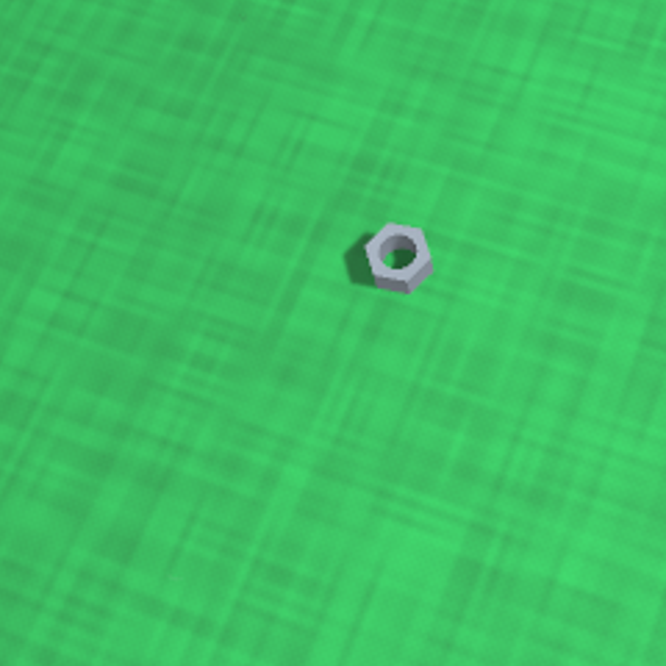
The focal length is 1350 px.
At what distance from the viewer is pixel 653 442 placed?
339mm

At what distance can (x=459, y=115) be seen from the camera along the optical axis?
1.266 feet

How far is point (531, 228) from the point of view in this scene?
1.208 ft

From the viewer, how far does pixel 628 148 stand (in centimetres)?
37.3

